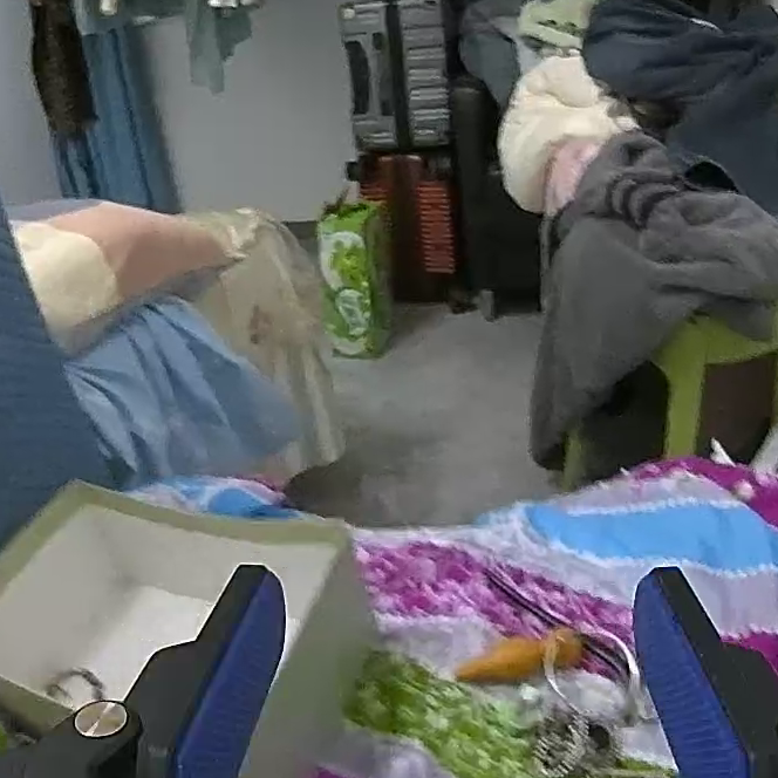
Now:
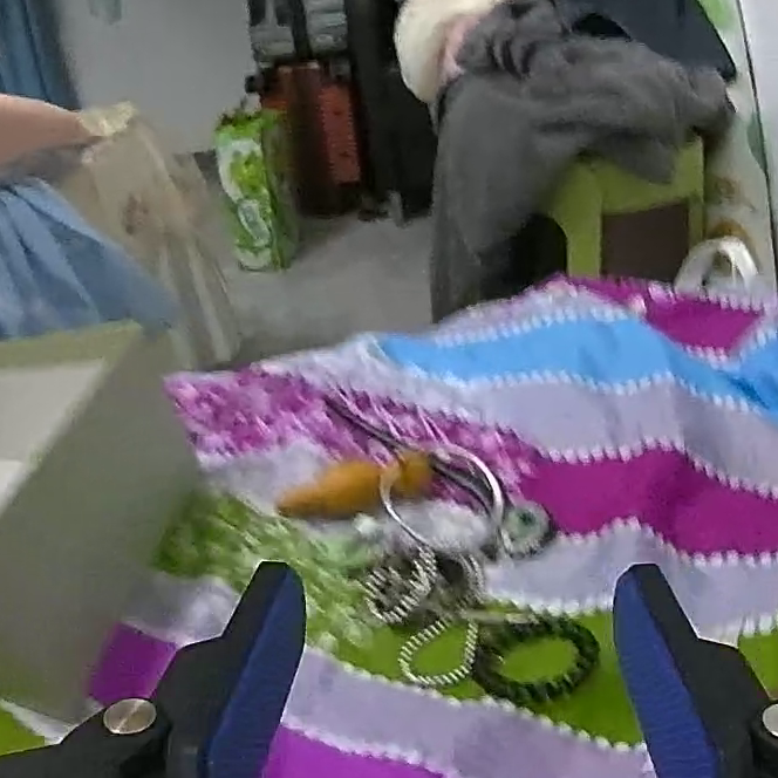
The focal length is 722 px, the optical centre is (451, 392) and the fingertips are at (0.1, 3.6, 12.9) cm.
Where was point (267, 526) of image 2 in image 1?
[445, 690]
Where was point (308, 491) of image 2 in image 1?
[481, 663]
